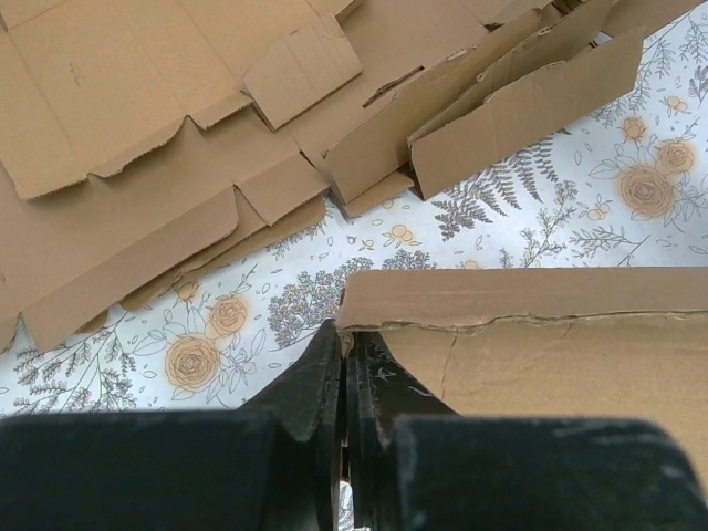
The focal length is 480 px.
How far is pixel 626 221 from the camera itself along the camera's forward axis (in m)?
0.36

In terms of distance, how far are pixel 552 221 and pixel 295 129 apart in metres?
0.21

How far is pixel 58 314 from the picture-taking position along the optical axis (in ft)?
1.08

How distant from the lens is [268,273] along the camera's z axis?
14.03 inches

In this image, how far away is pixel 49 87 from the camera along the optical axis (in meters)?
0.40

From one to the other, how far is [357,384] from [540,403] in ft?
0.30

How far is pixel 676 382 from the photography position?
0.15m

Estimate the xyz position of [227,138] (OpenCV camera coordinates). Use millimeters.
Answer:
(-101, -101, 383)

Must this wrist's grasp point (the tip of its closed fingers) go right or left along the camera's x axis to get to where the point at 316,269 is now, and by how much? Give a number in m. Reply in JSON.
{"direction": "left", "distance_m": 0.027}

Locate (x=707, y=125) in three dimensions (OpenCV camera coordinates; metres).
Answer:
(0.288, -0.114, 0.380)

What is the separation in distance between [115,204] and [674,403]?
1.229 feet

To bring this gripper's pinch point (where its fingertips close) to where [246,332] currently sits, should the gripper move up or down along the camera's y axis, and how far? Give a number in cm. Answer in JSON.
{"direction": "down", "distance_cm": 2.8}

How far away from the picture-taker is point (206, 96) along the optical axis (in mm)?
394

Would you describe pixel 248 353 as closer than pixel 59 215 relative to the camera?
Yes

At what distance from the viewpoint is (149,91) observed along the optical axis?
0.40 m

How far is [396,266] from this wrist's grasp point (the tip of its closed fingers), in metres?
0.21

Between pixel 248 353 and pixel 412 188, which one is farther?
pixel 412 188

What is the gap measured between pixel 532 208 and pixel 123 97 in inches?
13.55

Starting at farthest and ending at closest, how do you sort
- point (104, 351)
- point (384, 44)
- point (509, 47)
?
point (384, 44)
point (104, 351)
point (509, 47)

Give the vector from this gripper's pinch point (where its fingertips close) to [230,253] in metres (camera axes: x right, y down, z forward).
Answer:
(-0.087, -0.029, 0.191)

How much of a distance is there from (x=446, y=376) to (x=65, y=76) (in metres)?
0.42

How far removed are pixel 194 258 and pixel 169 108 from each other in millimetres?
141

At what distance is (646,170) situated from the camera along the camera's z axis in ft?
1.22

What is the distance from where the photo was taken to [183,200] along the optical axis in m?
0.37

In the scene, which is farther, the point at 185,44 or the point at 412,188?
the point at 185,44

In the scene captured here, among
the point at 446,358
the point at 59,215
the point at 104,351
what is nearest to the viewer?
the point at 446,358

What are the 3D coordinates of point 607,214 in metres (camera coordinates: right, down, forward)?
(0.195, -0.039, 0.360)
